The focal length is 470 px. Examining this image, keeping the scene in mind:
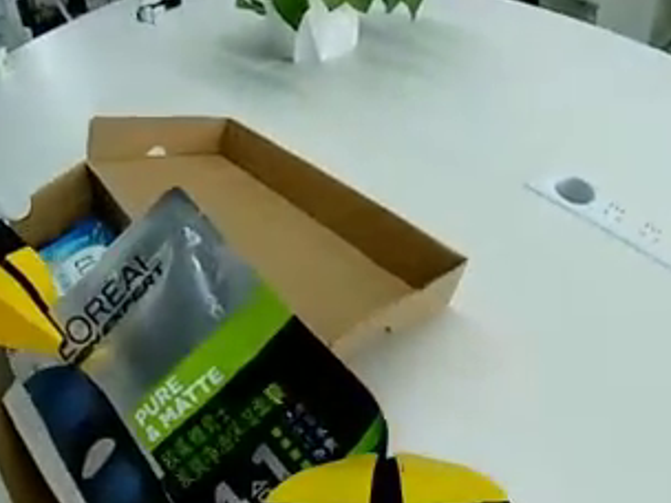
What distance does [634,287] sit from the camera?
32.3cm

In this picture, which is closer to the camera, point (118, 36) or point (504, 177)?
point (504, 177)

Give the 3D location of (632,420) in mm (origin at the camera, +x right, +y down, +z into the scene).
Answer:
(194, 114, 248)

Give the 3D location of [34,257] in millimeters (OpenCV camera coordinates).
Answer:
(-143, 2, 186)

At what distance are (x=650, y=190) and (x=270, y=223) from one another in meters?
0.382

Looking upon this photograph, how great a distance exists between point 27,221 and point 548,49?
2.536 feet

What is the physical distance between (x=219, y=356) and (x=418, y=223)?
274 mm

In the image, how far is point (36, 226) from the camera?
1.170 feet

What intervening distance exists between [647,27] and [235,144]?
296.1cm

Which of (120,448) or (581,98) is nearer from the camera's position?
(120,448)

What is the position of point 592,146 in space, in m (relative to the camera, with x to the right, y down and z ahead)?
(0.291, -0.122, 0.463)

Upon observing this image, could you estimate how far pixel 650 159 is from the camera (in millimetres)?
439

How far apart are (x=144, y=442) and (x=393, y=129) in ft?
1.441

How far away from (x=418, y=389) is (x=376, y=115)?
35.5cm

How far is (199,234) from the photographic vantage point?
0.180 m

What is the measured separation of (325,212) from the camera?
0.381m

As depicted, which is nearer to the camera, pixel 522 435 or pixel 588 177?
pixel 522 435

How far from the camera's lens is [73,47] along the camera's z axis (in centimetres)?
101.1

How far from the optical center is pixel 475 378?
291mm

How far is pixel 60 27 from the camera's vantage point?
4.198 ft

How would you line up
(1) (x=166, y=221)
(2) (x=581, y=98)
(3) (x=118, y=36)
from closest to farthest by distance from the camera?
(1) (x=166, y=221), (2) (x=581, y=98), (3) (x=118, y=36)

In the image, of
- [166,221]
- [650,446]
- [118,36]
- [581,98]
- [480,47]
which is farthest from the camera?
[118,36]

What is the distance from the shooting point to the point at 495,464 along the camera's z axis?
0.248m
